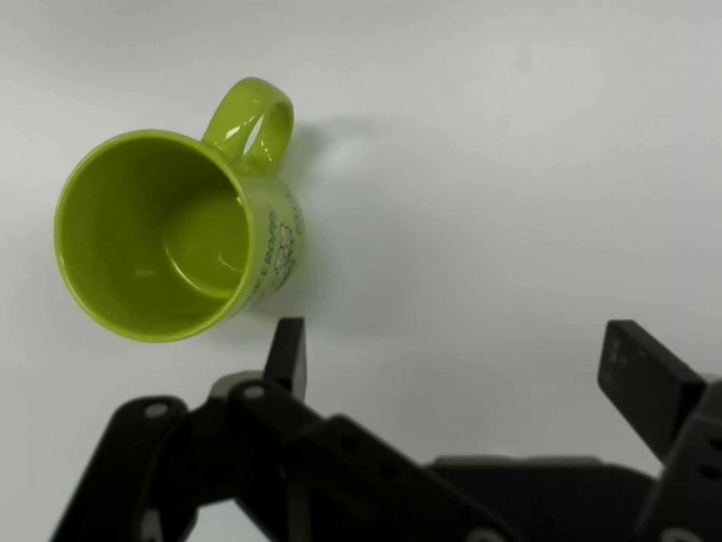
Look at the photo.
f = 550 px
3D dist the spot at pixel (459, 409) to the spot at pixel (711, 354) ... 13.4 centimetres
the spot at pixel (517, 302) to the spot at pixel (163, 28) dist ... 24.7 centimetres
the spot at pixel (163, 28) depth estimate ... 30.6 centimetres
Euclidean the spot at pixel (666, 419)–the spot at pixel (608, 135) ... 19.7 centimetres
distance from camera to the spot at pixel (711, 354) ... 29.1 centimetres
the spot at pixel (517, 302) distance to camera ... 29.9 centimetres
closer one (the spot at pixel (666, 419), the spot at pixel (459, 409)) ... The spot at pixel (666, 419)
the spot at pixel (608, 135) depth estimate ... 28.6 centimetres
